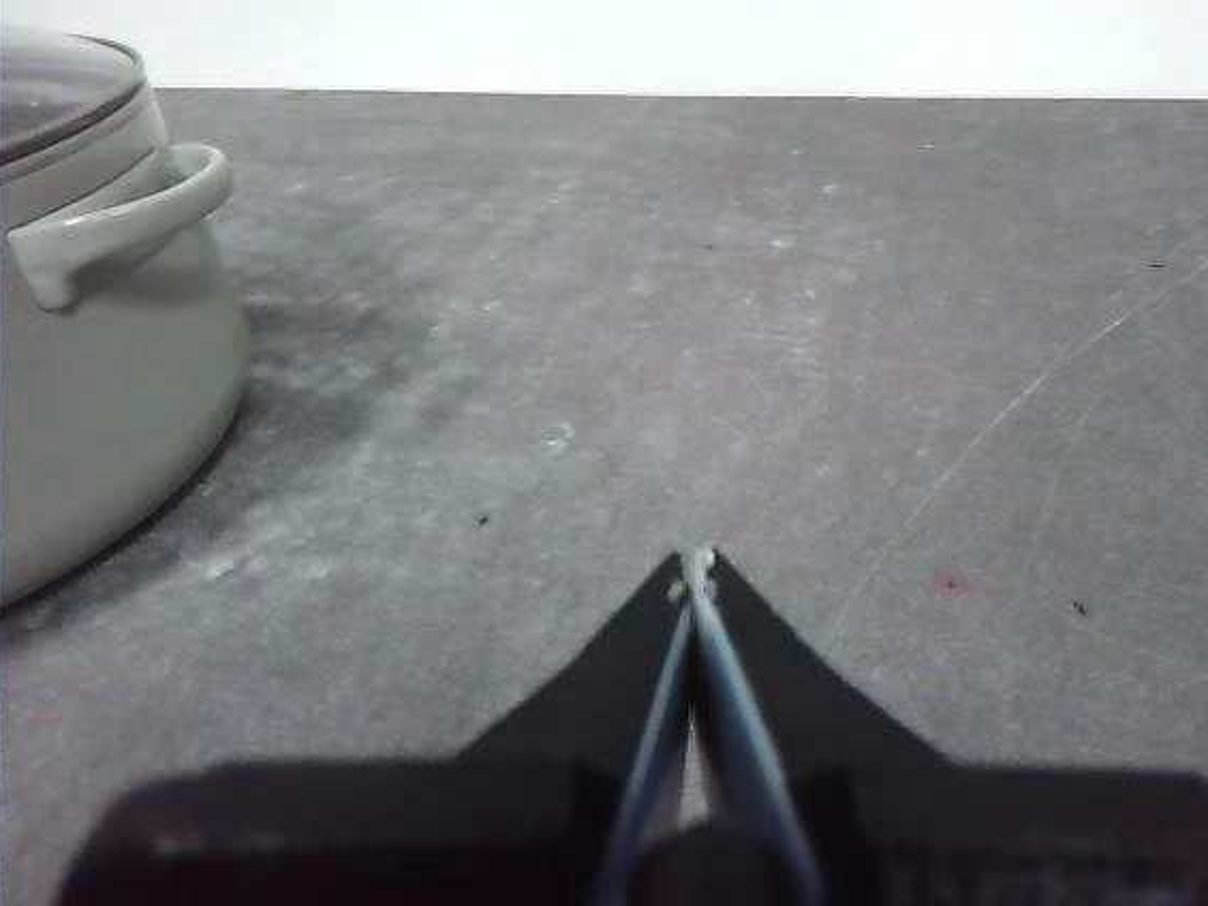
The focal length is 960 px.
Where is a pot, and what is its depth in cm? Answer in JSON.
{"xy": [118, 349], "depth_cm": 29.7}
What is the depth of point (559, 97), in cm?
78.6
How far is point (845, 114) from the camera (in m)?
0.705
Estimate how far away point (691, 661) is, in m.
0.114
